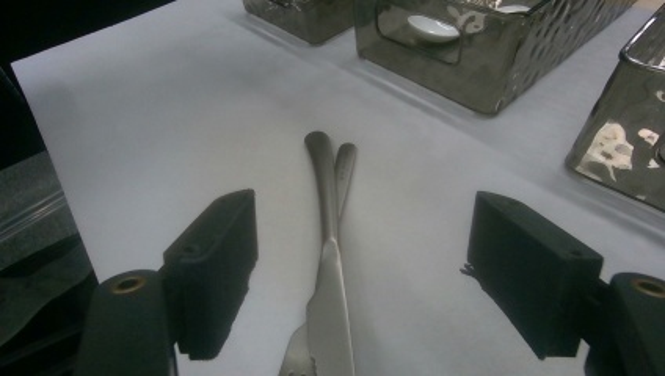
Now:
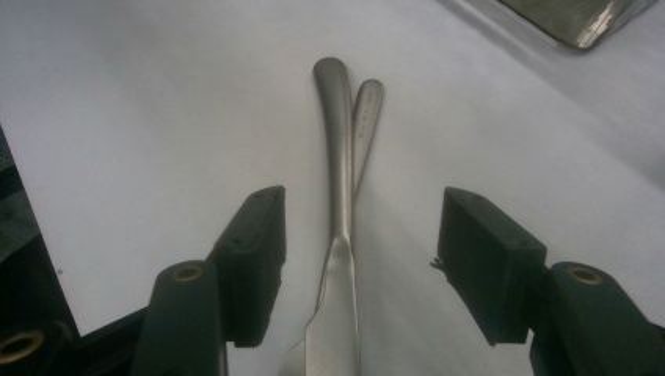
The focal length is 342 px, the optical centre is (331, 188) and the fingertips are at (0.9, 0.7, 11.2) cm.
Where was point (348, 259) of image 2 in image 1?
[337, 254]
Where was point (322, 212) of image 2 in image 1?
[315, 230]
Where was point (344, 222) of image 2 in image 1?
[332, 230]
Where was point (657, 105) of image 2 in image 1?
[546, 144]
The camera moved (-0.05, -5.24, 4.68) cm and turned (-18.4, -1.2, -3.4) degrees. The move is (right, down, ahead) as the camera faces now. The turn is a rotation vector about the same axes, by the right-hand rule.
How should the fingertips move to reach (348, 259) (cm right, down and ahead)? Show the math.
In image 1: (337, 254)
Lens distortion: small
With the camera's turn undone = (337, 254) rotated by (18.4, 1.2, 3.4) degrees = (344, 144)
Parallax in y = 144 - 259 = -115 px
Pixels from centre = 144 - 188 = -44 px
Depth = (focal length * move down - pixels from centre * move ahead) / parallax = (342 * (-5.24) - (-44) * 4.68) / (-115) = (-1792.08 - (-205.92)) / (-115) = -1586.16 / (-115) = 13.8 cm
Right of the camera = (x - centre x) * depth / focal length = (348 - 331) * 13.8 / 342 = 0.7 cm
Down from the camera = (y - centre y) * depth / focal length = (259 - 188) * 13.8 / 342 = 2.9 cm
Offset = (right, down, depth) - fingertips = (0.7, 2.9, 13.8) - (0.9, 0.7, 11.2) = (-0.2, 2.2, 2.6) cm
Would closing now pinch that exact spot? no
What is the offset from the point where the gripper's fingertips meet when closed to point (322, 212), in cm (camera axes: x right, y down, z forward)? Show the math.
In image 1: (315, 230)
Lens distortion: small
With the camera's turn undone = (315, 230) rotated by (18.4, 1.2, 3.4) degrees = (323, 118)
Parallax in y = 118 - 212 = -94 px
Pixels from centre = 118 - 188 = -70 px
Depth = (focal length * move down - pixels from centre * move ahead) / parallax = (342 * (-5.24) - (-70) * 4.68) / (-94) = (-1792.08 - (-327.6)) / (-94) = -1464.48 / (-94) = 15.6 cm
Right of the camera = (x - centre x) * depth / focal length = (322 - 331) * 15.6 / 342 = -0.4 cm
Down from the camera = (y - centre y) * depth / focal length = (212 - 188) * 15.6 / 342 = 1.1 cm
Offset = (right, down, depth) - fingertips = (-0.4, 1.1, 15.6) - (0.9, 0.7, 11.2) = (-1.3, 0.4, 4.4) cm
Would closing now pinch that exact spot? no
